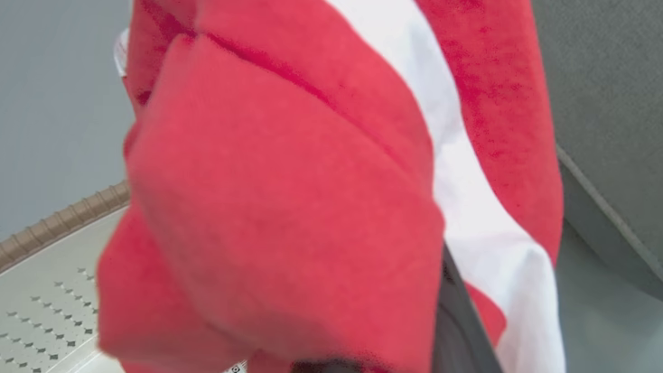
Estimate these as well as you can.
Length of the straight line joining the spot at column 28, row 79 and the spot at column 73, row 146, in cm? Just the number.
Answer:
7.1
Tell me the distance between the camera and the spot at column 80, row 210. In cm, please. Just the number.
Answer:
20.8
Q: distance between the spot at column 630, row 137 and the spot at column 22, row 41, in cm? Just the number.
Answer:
47.8
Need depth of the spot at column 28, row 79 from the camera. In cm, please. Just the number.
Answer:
37.8
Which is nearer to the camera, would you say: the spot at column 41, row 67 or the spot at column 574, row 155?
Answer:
spot at column 574, row 155
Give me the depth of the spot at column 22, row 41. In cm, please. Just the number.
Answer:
38.9
